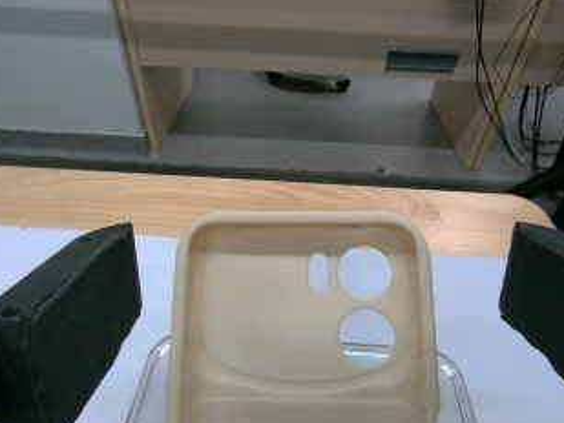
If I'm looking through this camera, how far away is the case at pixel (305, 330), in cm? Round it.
That's 13 centimetres.
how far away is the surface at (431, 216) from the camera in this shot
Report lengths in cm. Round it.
I'd estimate 31 centimetres.
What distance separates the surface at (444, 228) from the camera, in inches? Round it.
Somewhere near 12 inches.
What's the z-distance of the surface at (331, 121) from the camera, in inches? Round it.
The camera is 66 inches from the surface at (331, 121).
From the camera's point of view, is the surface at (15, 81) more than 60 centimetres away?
Yes.
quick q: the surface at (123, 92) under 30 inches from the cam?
No.
